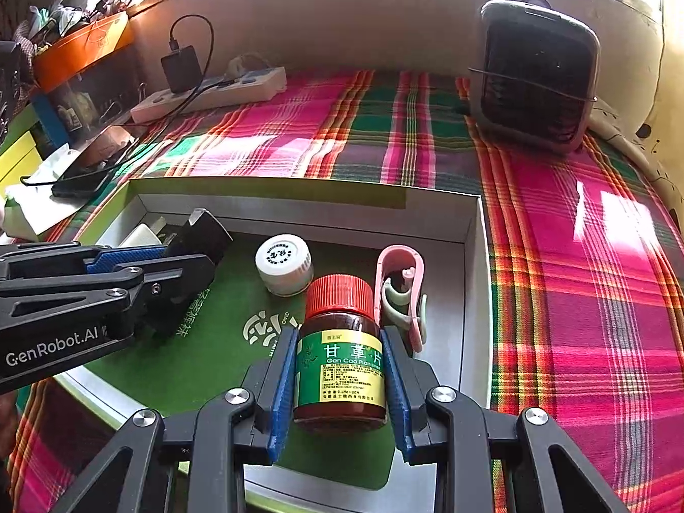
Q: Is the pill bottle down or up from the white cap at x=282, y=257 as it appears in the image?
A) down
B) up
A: A
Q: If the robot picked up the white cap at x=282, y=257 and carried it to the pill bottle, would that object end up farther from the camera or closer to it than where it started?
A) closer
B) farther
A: A
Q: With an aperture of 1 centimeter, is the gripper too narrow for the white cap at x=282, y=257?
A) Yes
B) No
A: A
